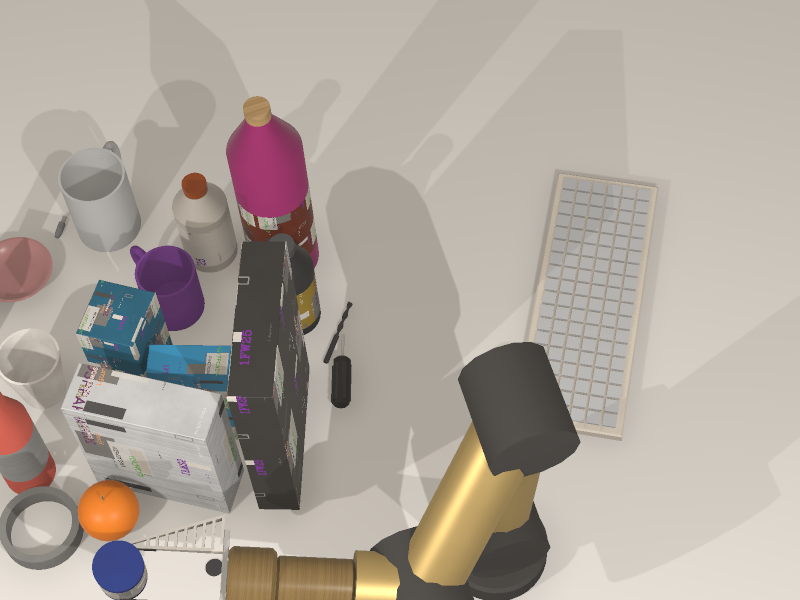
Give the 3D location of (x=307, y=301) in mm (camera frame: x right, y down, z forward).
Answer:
(-111, 2, 1905)

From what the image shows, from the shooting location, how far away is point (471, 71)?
7.082 ft

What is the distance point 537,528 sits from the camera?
1.687 m

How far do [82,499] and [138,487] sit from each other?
0.072 meters

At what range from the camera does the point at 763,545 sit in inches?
71.12

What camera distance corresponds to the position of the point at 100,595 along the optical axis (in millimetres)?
1805

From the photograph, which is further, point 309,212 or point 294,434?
point 309,212

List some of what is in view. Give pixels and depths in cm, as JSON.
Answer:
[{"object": "screwdriver", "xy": [341, 379], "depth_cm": 190.7}]

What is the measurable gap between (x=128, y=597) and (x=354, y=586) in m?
0.220

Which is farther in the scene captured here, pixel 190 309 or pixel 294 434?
pixel 190 309

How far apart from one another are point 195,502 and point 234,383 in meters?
0.291

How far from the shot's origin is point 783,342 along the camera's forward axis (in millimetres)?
1935

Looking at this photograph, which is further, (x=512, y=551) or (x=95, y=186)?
(x=95, y=186)

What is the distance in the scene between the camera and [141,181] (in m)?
2.088

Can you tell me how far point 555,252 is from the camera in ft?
6.542

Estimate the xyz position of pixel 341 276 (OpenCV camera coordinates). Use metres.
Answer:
(-0.074, -0.030, 2.004)

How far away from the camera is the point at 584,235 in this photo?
200.5cm

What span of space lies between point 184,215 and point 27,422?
1.060ft
